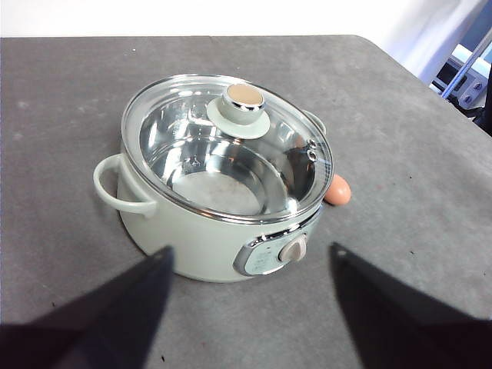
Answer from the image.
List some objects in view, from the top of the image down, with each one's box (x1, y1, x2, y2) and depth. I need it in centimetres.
- white electric cooking pot: [94, 75, 333, 282], 50.4 cm
- glass pot lid: [121, 75, 333, 224], 48.4 cm
- brown egg: [324, 174, 351, 205], 54.1 cm

